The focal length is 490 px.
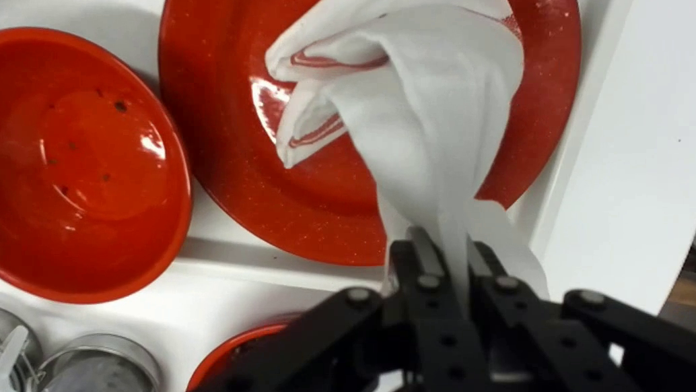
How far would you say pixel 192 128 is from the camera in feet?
1.05

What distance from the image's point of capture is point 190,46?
11.77 inches

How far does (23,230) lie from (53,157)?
0.171 feet

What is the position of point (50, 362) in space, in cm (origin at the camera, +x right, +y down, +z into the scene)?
(-22.5, 12.6, 37.0)

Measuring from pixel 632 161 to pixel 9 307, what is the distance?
48.5 cm

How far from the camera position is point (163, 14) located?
0.29 m

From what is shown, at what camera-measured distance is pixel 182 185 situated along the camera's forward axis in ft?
0.93

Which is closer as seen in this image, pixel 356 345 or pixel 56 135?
pixel 356 345

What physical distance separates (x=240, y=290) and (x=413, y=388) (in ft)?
1.01

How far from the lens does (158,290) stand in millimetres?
382

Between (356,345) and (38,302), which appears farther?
(38,302)

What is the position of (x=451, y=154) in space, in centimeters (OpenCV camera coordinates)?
(3.2, -1.3, 15.3)

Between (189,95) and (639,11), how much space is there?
0.961 feet

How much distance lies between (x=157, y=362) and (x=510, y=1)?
0.38 m

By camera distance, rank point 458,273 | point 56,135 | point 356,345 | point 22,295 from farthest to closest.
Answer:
point 22,295 > point 56,135 > point 458,273 > point 356,345

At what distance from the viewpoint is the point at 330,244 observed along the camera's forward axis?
35.1 centimetres

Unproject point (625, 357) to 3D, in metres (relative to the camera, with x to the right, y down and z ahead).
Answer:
(0.064, 0.037, 0.113)

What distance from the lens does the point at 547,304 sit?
12.3 centimetres

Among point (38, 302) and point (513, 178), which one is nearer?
point (513, 178)

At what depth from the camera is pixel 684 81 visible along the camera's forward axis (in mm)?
342

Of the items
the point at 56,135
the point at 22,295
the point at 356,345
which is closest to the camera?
the point at 356,345

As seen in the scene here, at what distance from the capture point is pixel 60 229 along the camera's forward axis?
333 mm

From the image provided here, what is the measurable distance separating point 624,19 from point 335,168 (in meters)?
0.20
